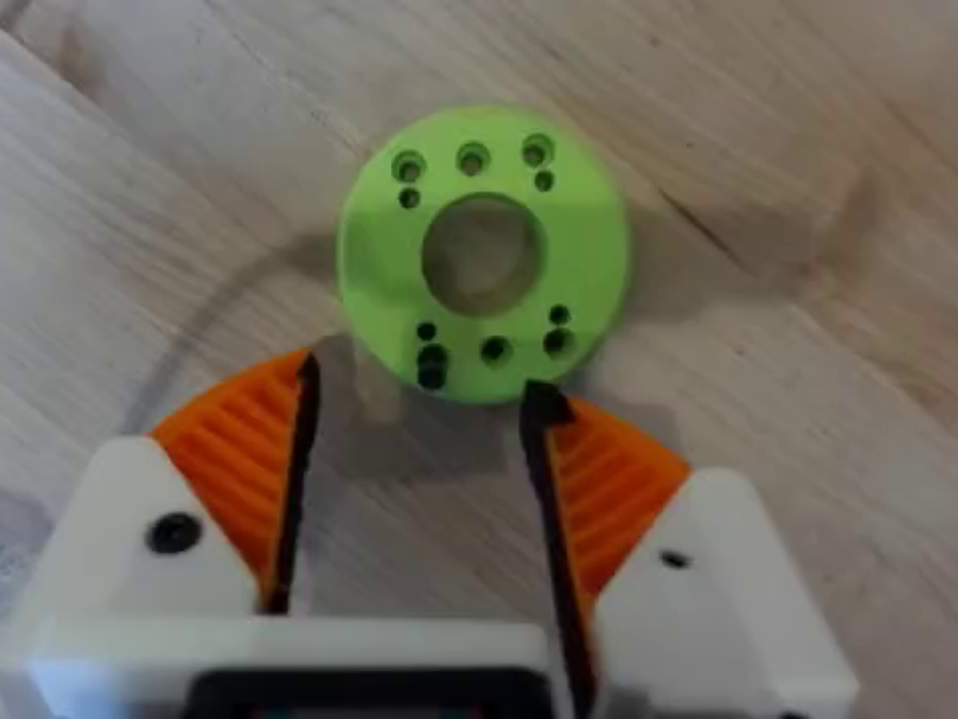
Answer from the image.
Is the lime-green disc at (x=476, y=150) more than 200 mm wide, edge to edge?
No.

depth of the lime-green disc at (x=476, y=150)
It's roughly 216 mm from the lens.

